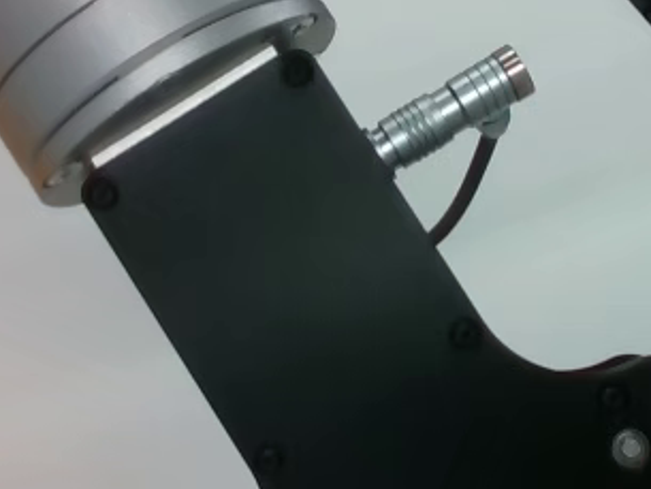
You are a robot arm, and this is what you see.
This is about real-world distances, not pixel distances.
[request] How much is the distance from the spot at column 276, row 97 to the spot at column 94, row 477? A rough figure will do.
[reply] approximately 12 inches
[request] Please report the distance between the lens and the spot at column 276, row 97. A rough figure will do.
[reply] approximately 7 inches
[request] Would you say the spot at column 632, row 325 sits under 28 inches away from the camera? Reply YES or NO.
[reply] YES
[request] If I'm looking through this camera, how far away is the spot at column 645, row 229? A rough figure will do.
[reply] approximately 19 inches
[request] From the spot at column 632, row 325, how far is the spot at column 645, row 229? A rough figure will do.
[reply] approximately 2 inches
